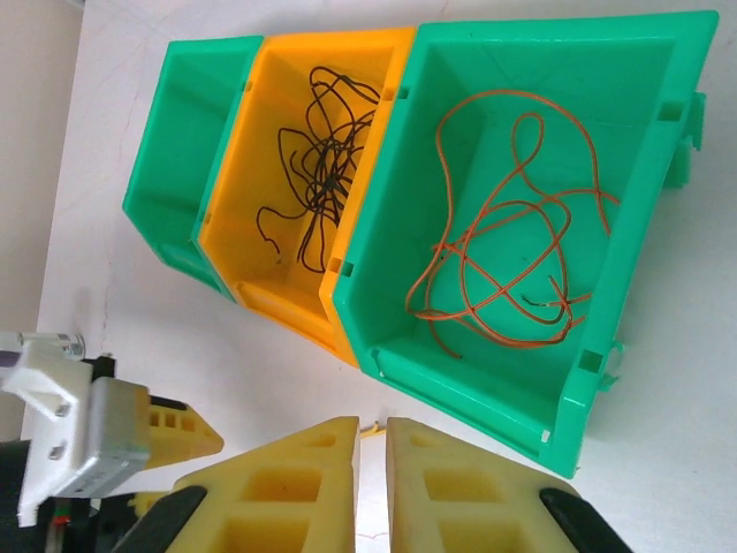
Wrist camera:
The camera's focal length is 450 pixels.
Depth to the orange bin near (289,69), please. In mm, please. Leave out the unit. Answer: 293
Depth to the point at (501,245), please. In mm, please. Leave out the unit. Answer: 255
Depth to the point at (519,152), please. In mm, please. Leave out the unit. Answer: 256
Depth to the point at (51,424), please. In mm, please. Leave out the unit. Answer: 202
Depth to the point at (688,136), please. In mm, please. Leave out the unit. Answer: 156
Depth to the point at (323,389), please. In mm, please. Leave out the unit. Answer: 322
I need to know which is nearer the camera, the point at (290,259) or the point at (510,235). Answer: point at (510,235)
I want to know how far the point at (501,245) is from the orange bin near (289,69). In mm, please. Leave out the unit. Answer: 176
